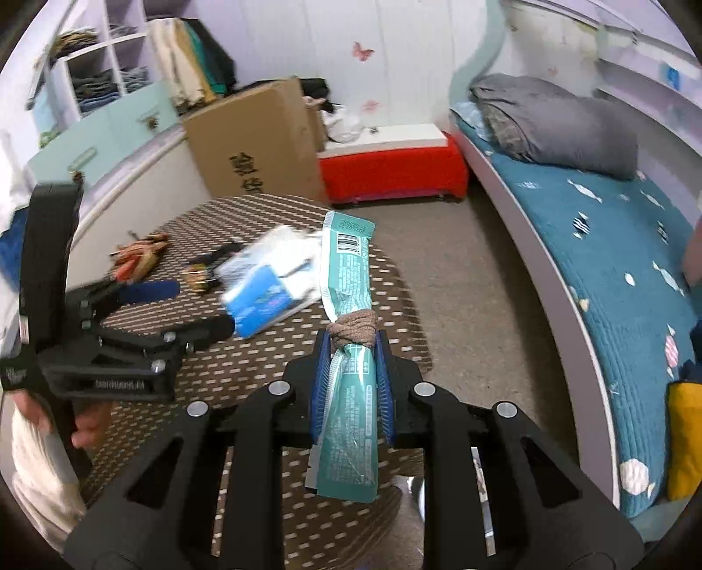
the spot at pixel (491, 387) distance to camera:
30.0 inches
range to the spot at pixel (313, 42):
43.2 inches
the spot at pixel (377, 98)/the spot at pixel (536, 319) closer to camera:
the spot at pixel (536, 319)
